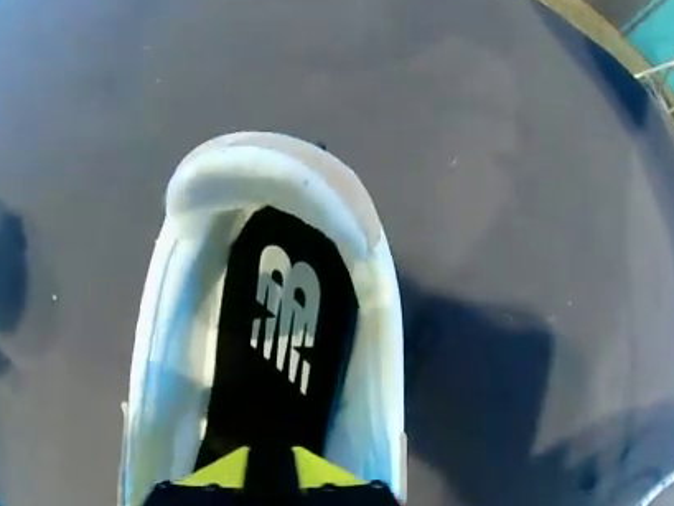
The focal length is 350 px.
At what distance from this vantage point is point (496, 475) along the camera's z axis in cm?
17.9

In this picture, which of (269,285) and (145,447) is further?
(269,285)

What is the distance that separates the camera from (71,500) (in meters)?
0.154

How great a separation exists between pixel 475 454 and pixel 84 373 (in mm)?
256

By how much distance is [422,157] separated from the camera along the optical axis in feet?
0.647

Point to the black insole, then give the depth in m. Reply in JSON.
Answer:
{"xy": [284, 300], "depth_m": 0.138}

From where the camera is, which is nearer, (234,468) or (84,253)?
(234,468)

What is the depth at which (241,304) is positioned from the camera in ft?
0.453

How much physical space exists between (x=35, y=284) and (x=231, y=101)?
18.2cm

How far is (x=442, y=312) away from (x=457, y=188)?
7.2cm

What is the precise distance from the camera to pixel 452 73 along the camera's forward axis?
0.207 m

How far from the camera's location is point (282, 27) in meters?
0.204

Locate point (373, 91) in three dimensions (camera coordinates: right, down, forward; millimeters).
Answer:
(26, -101, 201)

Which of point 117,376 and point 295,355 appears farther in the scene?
point 117,376

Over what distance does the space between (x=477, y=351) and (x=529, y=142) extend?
143 millimetres

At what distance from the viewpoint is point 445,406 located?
182 mm

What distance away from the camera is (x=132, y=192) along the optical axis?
18.5cm

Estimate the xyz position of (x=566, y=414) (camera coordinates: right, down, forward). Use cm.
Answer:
(16.7, 9.9, 18.6)
